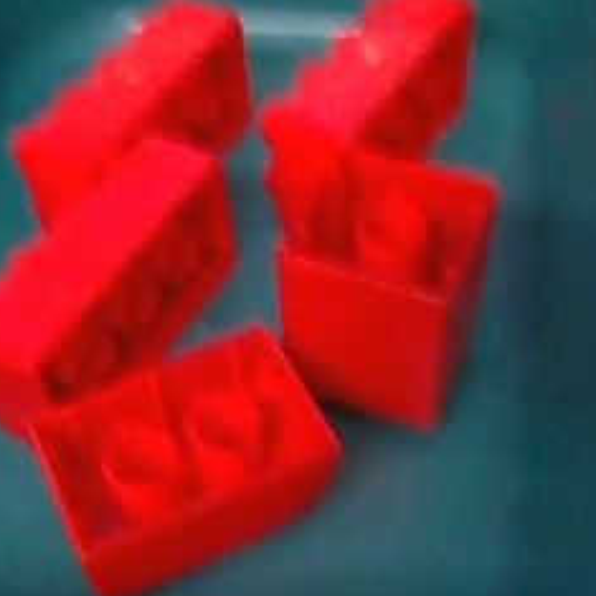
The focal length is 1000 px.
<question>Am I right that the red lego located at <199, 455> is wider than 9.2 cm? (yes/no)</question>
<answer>No</answer>
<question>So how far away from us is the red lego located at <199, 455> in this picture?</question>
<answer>17 cm</answer>
